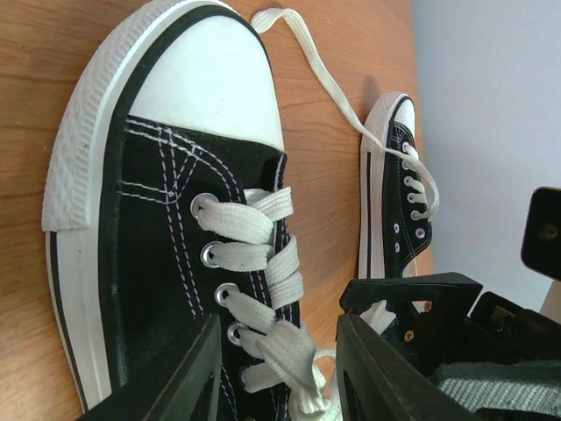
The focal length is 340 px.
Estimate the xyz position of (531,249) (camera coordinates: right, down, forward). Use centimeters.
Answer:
(12.5, 1.8, 16.7)

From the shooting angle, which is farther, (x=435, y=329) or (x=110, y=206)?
(x=435, y=329)

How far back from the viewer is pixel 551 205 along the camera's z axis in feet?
0.518

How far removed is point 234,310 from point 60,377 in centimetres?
5.8

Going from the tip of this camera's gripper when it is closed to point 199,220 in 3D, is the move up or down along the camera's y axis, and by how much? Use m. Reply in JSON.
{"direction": "up", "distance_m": 0.032}

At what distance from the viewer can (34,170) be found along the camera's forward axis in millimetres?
103

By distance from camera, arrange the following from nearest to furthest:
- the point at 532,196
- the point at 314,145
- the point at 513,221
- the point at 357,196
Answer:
the point at 532,196 → the point at 314,145 → the point at 357,196 → the point at 513,221

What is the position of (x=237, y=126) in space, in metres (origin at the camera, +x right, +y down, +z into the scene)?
(-0.014, -0.030, 0.120)

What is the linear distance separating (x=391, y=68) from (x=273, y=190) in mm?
398

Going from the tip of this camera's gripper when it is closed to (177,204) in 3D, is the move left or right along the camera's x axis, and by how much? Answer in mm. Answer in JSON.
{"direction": "left", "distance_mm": 32}

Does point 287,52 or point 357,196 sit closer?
point 287,52

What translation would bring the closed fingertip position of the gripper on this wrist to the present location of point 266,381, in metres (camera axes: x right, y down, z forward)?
(-0.004, 0.022, 0.019)

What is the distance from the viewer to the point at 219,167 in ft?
0.371

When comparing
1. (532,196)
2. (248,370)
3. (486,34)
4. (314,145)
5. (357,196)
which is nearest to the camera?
(248,370)

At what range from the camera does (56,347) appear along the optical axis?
10.7 centimetres

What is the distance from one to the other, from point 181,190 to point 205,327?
4.6cm

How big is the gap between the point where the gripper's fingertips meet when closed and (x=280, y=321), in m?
0.018

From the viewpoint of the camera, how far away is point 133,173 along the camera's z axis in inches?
3.84

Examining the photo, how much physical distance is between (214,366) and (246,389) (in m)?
0.063

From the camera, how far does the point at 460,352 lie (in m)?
0.183

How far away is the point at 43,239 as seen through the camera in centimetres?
10.5

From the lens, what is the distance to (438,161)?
0.657m

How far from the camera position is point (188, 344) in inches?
2.81

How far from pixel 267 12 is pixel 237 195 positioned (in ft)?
0.466

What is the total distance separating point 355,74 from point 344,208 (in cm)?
13.8

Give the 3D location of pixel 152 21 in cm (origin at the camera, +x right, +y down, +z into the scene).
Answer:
(-3.8, -5.9, 10.5)
